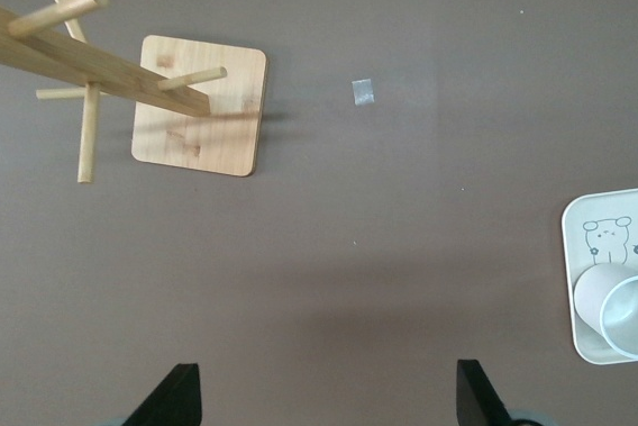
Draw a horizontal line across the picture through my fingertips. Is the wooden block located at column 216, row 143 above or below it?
above
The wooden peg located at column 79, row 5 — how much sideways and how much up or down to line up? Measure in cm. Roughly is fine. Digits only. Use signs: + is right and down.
[-14, -16]
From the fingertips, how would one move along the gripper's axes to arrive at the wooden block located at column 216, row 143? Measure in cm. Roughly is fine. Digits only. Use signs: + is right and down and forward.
[-17, -11, 40]
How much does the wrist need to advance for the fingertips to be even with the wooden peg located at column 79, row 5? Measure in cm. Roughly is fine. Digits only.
8
